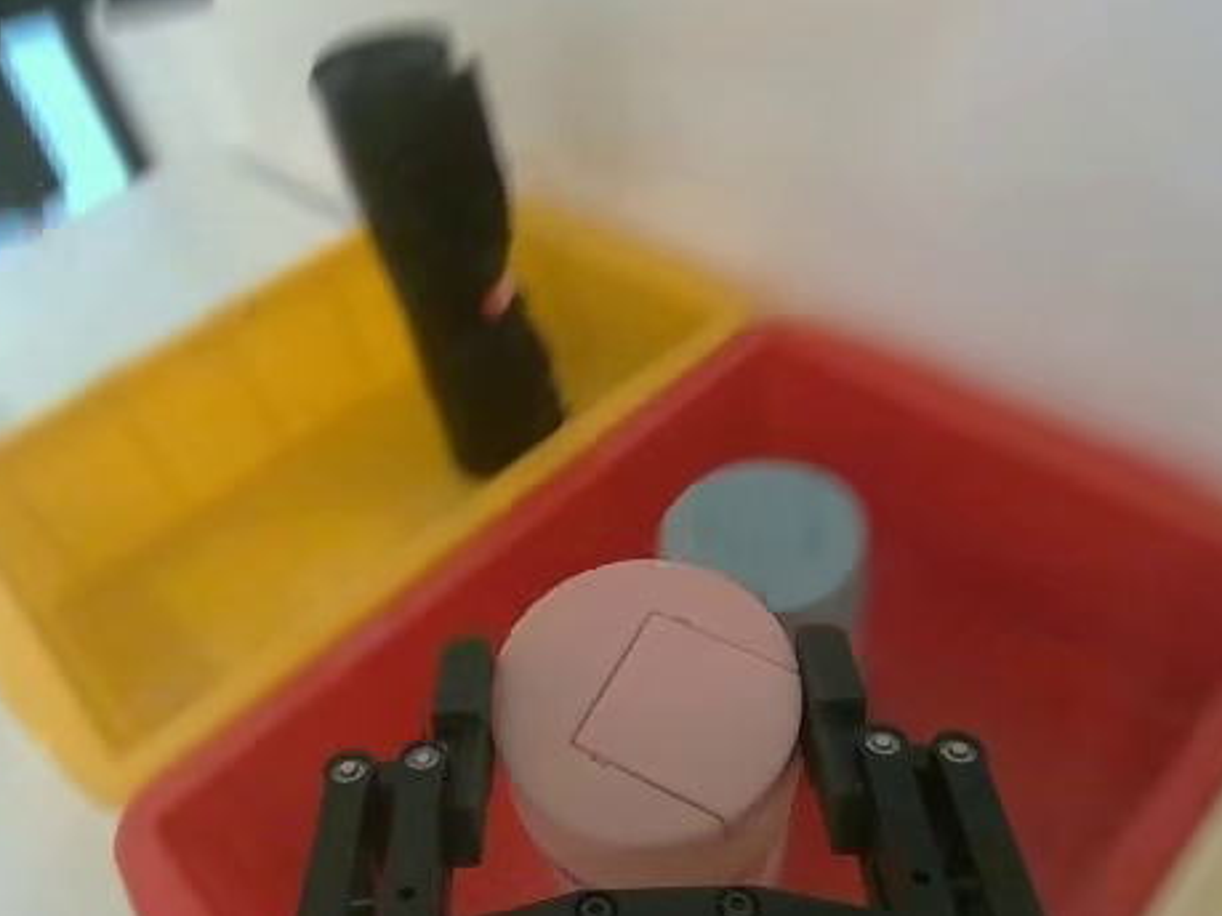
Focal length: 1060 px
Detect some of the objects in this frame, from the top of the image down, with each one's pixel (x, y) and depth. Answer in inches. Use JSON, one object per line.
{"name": "black cylinder", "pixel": [408, 126], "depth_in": 11.8}
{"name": "gray cylinder", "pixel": [792, 533], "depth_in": 10.0}

